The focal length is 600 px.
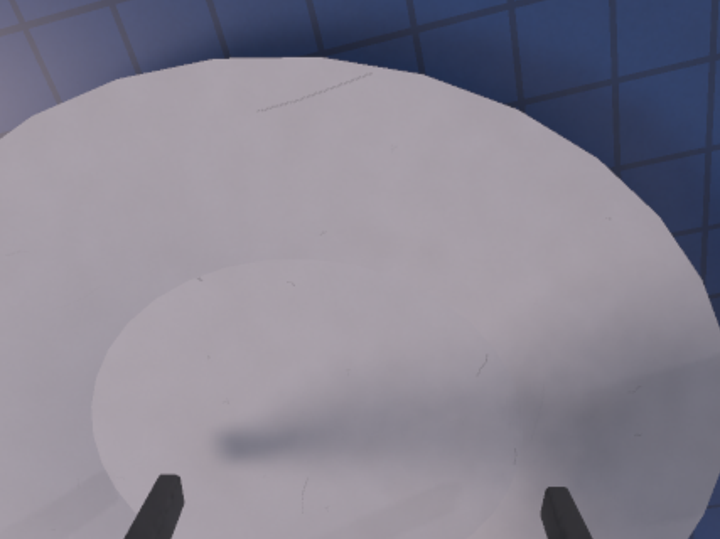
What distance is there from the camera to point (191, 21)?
96 millimetres

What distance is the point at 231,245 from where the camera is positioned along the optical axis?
0.107 meters

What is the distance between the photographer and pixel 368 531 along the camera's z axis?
144 mm

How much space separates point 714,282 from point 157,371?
0.112 meters

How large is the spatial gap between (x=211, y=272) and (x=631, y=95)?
8.0cm

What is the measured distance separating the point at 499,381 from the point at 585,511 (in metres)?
0.038

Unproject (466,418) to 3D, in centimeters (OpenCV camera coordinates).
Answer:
(2.3, 3.2, 12.7)

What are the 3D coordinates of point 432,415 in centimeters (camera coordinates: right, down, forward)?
(1.6, 3.1, 12.7)

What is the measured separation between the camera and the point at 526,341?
0.114 metres

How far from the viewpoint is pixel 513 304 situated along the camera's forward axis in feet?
0.358

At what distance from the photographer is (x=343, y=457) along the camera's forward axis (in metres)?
0.133

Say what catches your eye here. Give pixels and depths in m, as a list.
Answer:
- plate (302,371): 0.122 m

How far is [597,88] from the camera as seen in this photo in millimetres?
100

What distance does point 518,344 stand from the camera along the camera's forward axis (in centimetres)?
11.6
